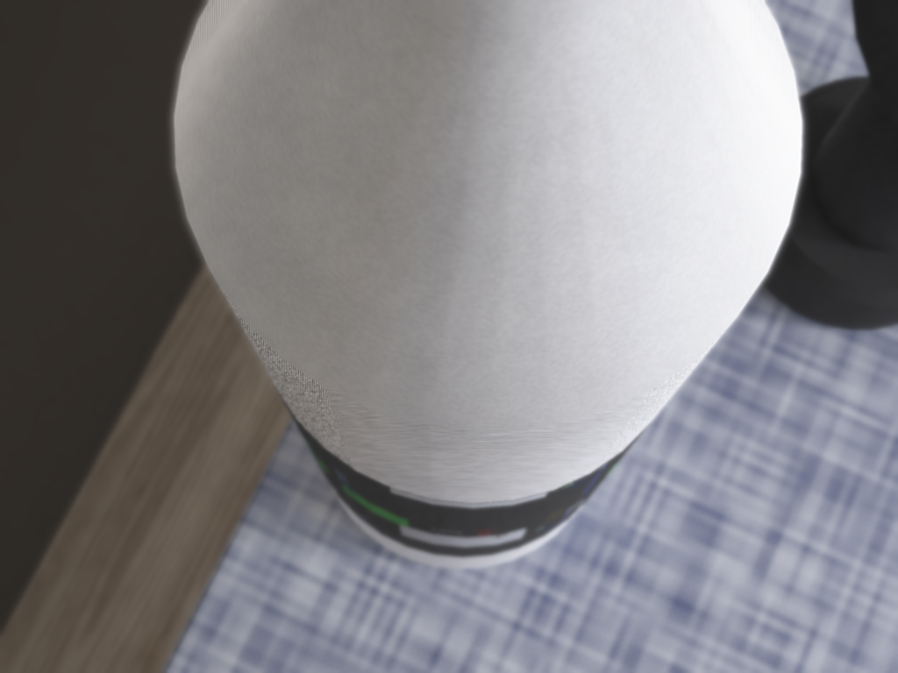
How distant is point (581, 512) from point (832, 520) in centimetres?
7.6

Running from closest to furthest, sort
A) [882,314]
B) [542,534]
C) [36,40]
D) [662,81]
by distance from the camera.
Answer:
[662,81], [542,534], [882,314], [36,40]

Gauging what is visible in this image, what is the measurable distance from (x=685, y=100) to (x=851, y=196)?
236 millimetres

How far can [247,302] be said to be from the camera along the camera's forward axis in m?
0.179

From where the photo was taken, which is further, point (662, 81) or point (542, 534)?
point (542, 534)

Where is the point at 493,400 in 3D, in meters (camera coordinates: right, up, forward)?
(0.006, -0.008, 0.174)

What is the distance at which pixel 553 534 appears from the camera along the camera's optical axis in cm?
39.8

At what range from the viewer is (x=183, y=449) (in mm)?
1025

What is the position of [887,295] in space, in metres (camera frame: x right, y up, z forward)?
(0.127, 0.012, 0.391)

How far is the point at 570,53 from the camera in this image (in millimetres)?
135

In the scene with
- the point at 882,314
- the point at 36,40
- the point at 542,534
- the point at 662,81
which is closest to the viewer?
the point at 662,81

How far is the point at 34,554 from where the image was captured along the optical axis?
981mm

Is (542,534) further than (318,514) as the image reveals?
No

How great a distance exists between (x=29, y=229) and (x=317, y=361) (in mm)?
599

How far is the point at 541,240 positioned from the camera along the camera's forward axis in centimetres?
15.4

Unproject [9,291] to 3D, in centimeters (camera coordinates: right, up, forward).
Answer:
(-24.2, 2.5, 74.5)

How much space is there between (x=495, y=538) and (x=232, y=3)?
177 millimetres

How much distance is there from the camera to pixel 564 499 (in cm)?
28.4

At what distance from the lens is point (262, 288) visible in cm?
17.5

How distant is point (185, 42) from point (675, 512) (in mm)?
533

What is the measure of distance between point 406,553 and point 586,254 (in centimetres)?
24.4

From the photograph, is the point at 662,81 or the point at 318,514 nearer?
the point at 662,81

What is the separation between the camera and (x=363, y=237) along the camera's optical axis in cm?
15.8
